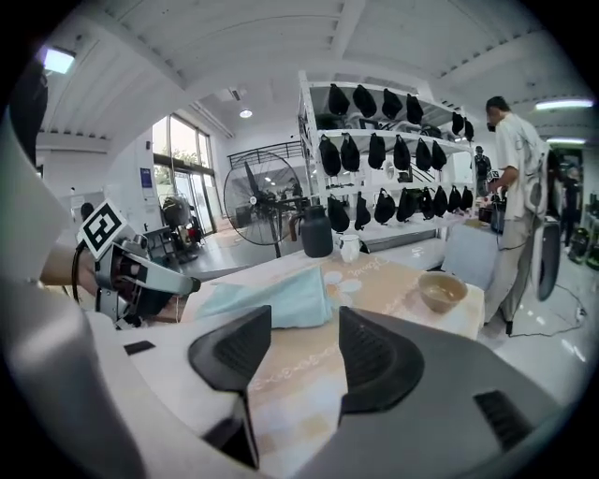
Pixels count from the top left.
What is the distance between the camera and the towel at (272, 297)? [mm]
About 331 millimeters.
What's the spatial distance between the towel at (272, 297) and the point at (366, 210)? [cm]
About 85.7 centimeters.
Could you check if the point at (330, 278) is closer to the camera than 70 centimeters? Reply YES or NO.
YES.
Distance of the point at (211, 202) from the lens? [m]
About 4.946 meters.
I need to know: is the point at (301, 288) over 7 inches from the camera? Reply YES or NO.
YES.
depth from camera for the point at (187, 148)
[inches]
About 142.5 inches.
